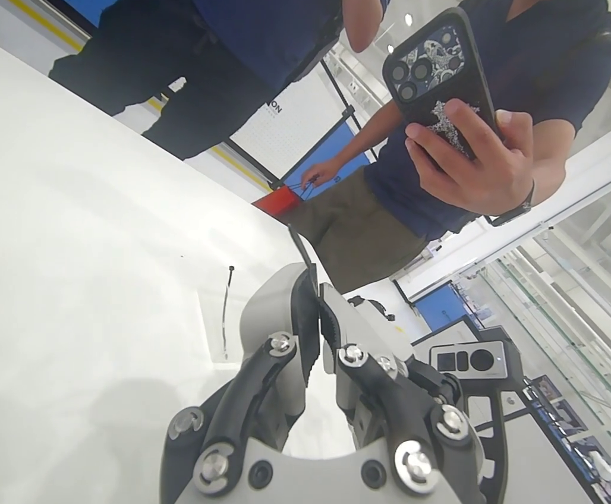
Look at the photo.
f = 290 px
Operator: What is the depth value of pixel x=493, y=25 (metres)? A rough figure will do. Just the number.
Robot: 0.54
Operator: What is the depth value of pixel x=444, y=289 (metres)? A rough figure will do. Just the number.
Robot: 3.78
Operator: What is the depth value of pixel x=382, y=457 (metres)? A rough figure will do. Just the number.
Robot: 0.06
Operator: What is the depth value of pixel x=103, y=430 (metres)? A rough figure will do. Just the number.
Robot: 0.17
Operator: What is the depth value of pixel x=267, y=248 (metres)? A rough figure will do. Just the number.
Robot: 0.52
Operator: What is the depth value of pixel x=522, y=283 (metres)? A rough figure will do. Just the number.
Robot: 3.70
